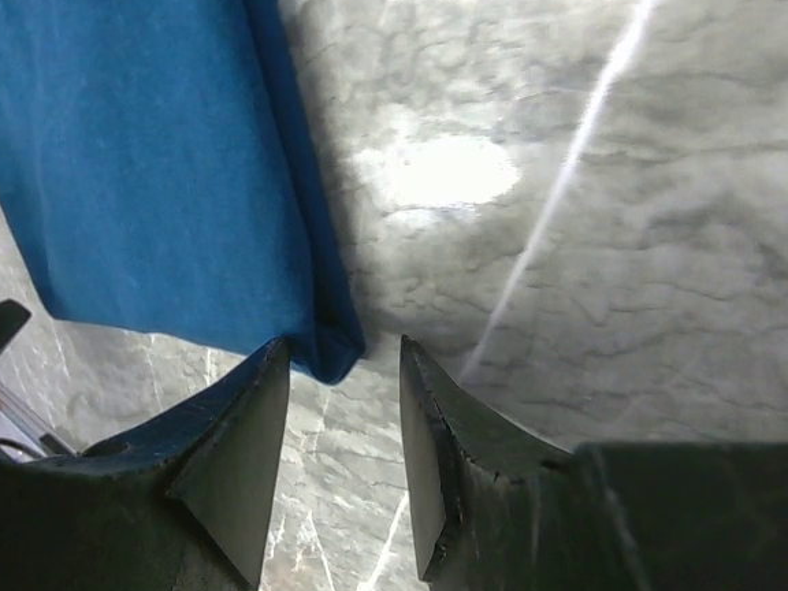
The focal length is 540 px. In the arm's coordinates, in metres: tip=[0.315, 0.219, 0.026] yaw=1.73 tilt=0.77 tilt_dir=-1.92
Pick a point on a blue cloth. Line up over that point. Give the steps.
Blue cloth: at (123, 90)
Going straight down, the gripper lands at: (373, 331)
Offset right in the image: about -0.087 m
Offset up in the image: about 0.060 m
Image right, in the arm's axes = (cos(yaw), sin(yaw)) = (cos(1.73), sin(1.73)) = (-0.159, 0.987)
Image up, in the arm's axes = (-sin(yaw), cos(yaw)) = (-0.987, -0.159)
Move = offset right * image right + offset up * image up = -0.087 * (-0.159, 0.987) + 0.060 * (-0.987, -0.159) = (-0.045, -0.095) m
Goal = tip + move = (0.315, 0.219) + (-0.045, -0.095) = (0.270, 0.124) m
Length of the move = sqrt((-0.045)^2 + (-0.095)^2) = 0.105 m
Lined up before the move (within 0.02 m)? 0.105 >= 0.02, so no
